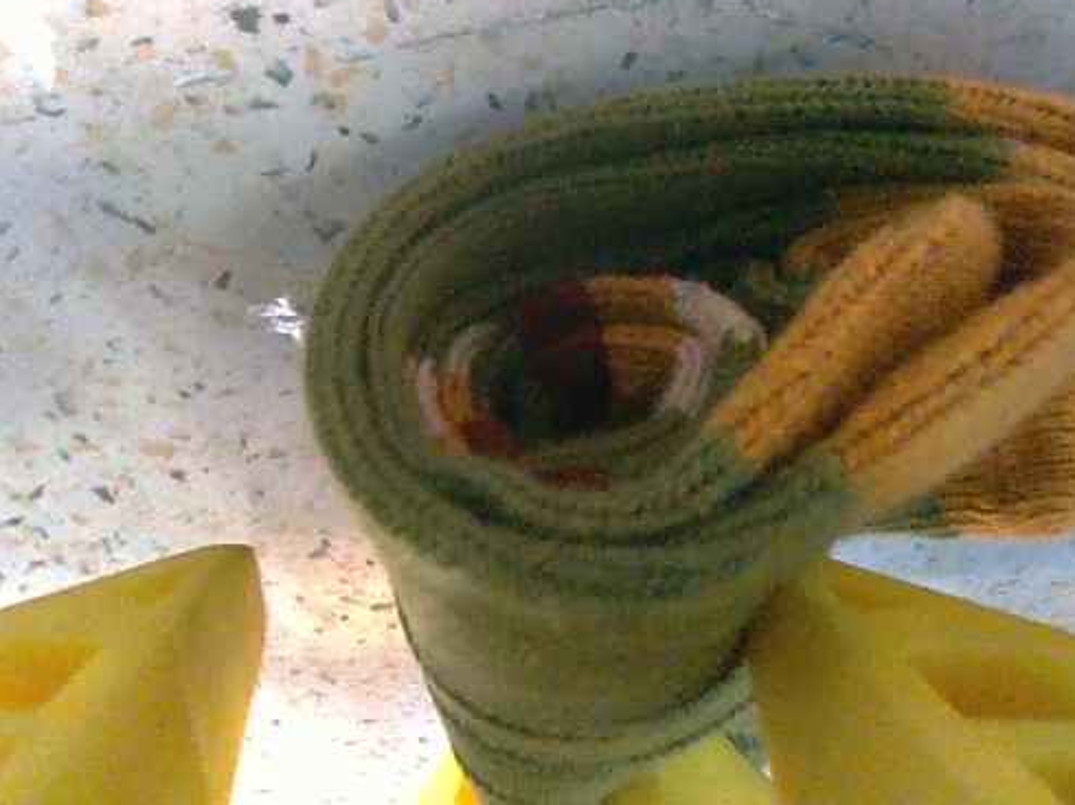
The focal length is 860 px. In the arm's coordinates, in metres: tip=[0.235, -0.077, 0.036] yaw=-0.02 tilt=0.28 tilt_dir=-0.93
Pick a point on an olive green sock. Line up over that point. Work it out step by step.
Olive green sock: at (621, 391)
Going straight down, the gripper lands at: (500, 593)
Gap right in the image ~ 0.016 m
Gap up in the image ~ 0.015 m
Image right, in the arm's axes = (cos(yaw), sin(yaw)) = (cos(-0.02), sin(-0.02)) = (1.000, -0.020)
Image up, in the arm's axes = (-sin(yaw), cos(yaw)) = (0.020, 1.000)
Move = gap right * image right + gap up * image up = 0.016 * (1.000, -0.020) + 0.015 * (0.020, 1.000) = (0.016, 0.015) m
Target = tip + move = (0.235, -0.077) + (0.016, 0.015) = (0.251, -0.062) m
Distance to move = sqrt(0.016**2 + 0.015**2) = 0.022 m
Lined up before moving (within 0.02 m)? 0.022 >= 0.02, so no
